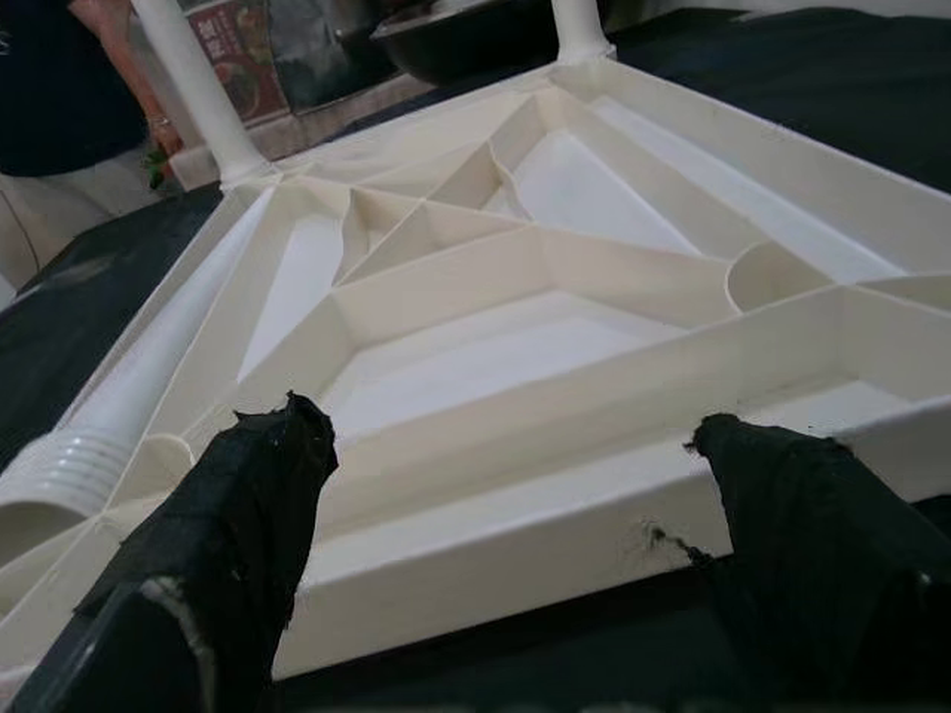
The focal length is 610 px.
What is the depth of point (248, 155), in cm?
51.9
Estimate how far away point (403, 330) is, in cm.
26.2
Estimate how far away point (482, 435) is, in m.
0.169
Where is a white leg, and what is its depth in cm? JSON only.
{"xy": [173, 40], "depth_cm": 47.2}
